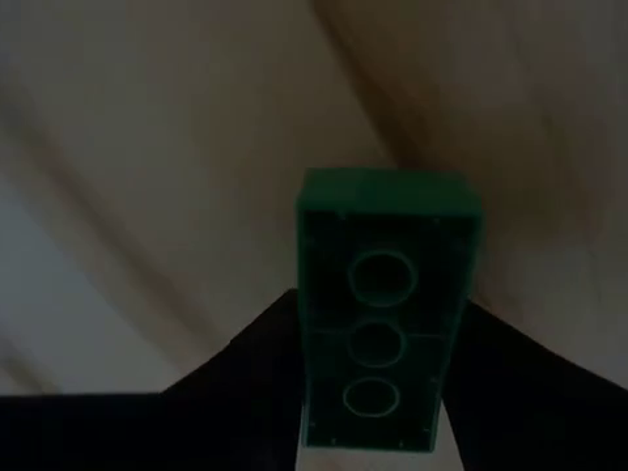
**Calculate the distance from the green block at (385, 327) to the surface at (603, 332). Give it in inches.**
About 2.9 in.

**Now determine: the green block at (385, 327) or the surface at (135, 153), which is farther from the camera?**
The more distant is the surface at (135, 153).

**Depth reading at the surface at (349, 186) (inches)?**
That's 3.1 in.

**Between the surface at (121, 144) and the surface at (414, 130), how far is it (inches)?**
~2.8 in

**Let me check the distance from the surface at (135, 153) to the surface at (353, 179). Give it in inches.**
approx 2.3 in

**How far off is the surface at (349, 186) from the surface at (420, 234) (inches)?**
It comes to 0.7 in.

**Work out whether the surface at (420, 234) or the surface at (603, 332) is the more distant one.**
The surface at (603, 332) is further.

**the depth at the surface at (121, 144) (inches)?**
I'd estimate 4.2 in.

